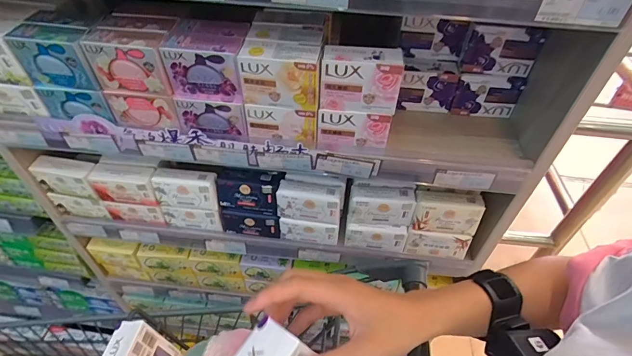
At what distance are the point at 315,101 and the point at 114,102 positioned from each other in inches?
10.34

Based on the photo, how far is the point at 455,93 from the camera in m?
0.554

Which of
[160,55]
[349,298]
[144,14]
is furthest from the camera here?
[144,14]

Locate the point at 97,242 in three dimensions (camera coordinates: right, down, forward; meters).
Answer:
(-0.443, 0.130, 0.753)

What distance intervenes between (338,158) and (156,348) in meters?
0.336

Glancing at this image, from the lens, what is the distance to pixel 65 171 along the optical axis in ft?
1.977

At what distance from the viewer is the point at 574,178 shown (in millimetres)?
2273

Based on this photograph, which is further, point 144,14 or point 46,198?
point 46,198

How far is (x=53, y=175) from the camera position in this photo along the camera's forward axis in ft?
1.987

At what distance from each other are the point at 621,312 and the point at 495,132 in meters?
0.357

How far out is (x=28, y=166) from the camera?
1.963 feet

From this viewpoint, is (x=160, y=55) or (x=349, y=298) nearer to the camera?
(x=349, y=298)

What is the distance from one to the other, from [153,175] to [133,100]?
153 mm

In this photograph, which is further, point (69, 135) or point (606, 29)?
point (69, 135)

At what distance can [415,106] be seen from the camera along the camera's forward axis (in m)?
0.574

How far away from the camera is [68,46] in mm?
420

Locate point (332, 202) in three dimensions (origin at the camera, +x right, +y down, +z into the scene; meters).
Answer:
(0.026, 0.039, 0.580)

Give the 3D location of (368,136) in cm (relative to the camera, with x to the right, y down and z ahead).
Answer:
(6.8, -5.3, 47.8)

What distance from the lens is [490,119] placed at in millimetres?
578

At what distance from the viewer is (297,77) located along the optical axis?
0.417 meters

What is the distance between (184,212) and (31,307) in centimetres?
75.8

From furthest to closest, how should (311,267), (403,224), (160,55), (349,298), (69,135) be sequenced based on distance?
1. (311,267)
2. (403,224)
3. (69,135)
4. (160,55)
5. (349,298)

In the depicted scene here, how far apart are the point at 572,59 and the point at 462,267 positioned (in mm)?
369
